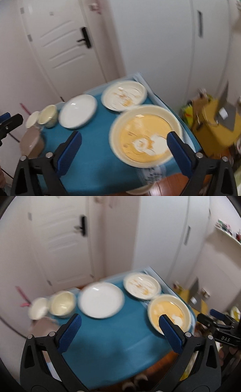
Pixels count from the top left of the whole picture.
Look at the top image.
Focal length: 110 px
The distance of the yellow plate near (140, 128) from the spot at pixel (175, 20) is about 636 mm.
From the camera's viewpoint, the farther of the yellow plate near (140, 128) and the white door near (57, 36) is the white door.
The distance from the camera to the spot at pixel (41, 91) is 1120 mm.
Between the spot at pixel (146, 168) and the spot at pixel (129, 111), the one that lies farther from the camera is the spot at pixel (129, 111).
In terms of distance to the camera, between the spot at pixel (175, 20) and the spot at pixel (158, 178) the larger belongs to the spot at pixel (175, 20).
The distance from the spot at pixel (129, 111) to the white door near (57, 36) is 1299 mm.
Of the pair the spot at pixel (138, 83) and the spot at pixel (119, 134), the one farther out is the spot at pixel (138, 83).
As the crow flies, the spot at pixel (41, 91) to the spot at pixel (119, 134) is 1332 mm.
